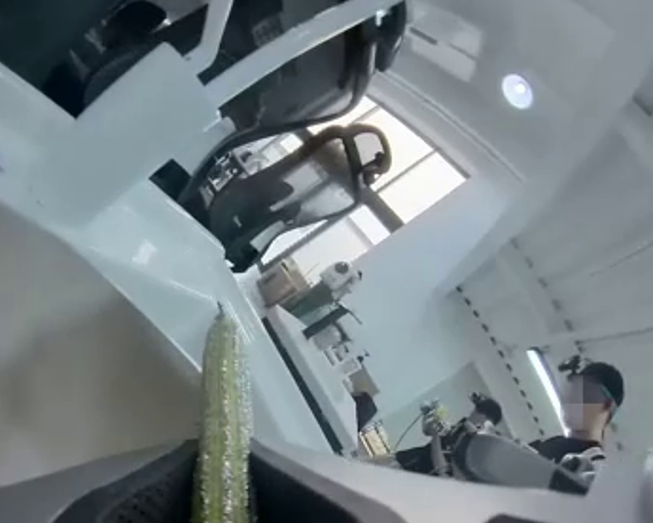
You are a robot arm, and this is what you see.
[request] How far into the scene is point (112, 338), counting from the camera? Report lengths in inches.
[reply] 5.0 inches.
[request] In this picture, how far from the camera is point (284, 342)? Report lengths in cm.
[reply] 69.0 centimeters.
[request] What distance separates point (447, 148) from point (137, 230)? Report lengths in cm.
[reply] 606.0 centimeters.
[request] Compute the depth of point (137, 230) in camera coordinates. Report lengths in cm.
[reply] 19.7 centimeters.
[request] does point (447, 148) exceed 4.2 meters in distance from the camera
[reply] Yes.
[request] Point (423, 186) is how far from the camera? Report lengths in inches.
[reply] 216.1 inches.
